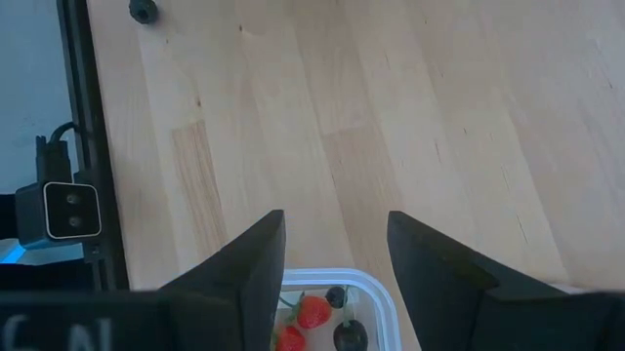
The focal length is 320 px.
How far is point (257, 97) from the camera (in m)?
0.27
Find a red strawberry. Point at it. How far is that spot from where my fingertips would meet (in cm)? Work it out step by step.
Where the fingertips would meet: pixel (343, 229), depth ≈ 10.9 cm
Red strawberry: pixel (315, 308), depth ≈ 22.9 cm
Forward = object depth − fingertip depth = 22.9 − 10.9 = 12.0 cm
Right of the fingertips ≈ -0.8 cm
Down from the fingertips ≈ 7.8 cm
Total distance = √(forward² + right² + down²) = √(12.0² + (-0.8)² + 7.8²) = 14.3 cm
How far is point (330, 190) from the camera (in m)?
0.25
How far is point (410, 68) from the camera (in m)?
0.25
